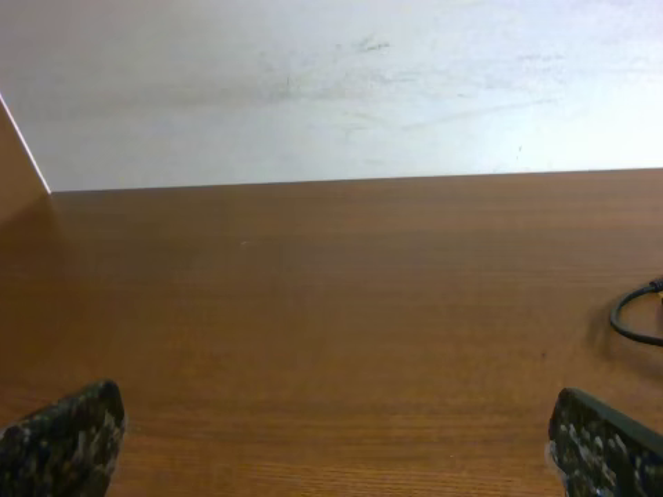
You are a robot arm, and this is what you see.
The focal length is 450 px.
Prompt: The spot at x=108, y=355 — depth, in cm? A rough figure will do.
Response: around 38 cm

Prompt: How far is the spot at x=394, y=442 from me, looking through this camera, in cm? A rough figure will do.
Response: around 28 cm

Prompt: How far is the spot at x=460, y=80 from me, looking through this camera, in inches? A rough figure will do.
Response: around 22 in

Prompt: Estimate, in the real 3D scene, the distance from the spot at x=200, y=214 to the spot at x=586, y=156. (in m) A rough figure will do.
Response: around 0.51 m

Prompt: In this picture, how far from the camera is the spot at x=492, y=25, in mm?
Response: around 511 mm

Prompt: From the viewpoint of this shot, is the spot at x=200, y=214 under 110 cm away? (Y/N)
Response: Y

